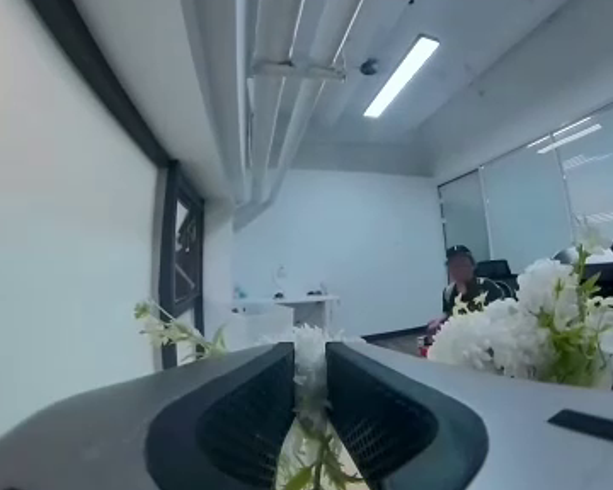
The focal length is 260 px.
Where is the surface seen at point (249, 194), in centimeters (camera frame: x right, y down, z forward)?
(-64.7, -56.5, 282.1)

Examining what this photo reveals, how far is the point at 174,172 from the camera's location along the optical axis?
50.53 inches

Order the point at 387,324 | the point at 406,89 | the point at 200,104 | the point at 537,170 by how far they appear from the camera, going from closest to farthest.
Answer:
1. the point at 200,104
2. the point at 537,170
3. the point at 406,89
4. the point at 387,324

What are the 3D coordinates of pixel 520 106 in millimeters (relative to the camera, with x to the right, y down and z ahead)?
(2380, -1467, 2108)

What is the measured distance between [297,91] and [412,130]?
2.23m

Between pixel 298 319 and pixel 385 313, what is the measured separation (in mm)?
1182

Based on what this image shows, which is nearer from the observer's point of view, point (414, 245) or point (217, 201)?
point (217, 201)

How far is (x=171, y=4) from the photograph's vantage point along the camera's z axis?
0.40 meters

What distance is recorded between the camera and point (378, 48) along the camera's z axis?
210.4cm

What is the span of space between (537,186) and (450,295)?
67.45 inches

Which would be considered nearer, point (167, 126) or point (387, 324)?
point (167, 126)

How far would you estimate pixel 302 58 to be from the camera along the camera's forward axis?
2.941ft

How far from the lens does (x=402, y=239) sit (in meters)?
3.47

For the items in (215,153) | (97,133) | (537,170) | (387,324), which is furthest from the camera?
(387,324)

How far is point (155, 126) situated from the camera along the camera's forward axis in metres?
0.94

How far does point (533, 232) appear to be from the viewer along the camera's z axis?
7.448 feet

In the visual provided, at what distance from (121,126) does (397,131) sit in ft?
12.60

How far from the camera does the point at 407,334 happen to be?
10.898ft

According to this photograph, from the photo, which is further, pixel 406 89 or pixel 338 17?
pixel 406 89

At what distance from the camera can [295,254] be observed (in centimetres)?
311.2

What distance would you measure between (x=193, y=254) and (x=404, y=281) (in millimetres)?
2685

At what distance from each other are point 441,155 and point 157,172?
3.75 metres

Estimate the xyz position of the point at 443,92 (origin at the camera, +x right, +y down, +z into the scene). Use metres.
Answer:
(1.827, -1.970, 2.802)
